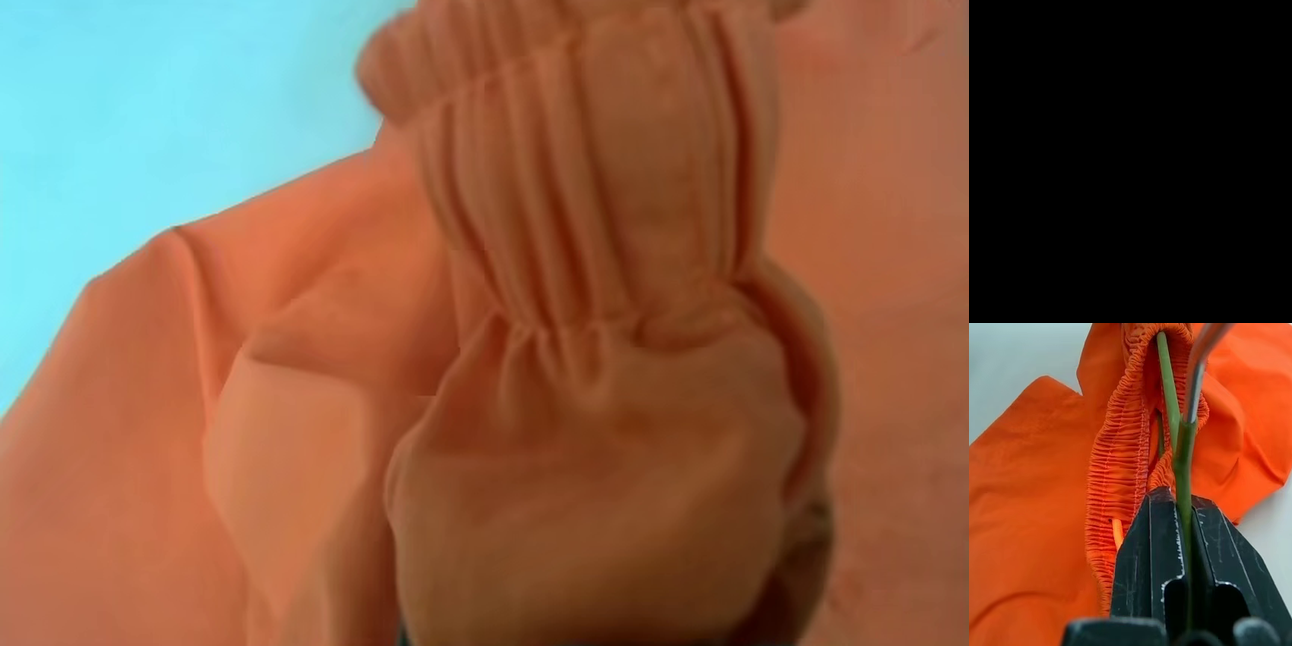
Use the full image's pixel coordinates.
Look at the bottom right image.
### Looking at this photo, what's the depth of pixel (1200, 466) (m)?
Roughly 0.193 m

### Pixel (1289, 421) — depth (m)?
Roughly 0.208 m

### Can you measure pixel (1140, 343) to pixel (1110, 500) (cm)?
Roughly 6.8 cm

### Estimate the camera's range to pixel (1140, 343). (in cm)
Roughly 12.3 cm

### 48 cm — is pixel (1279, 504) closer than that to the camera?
Yes

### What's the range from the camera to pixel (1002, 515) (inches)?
Roughly 8.8 in

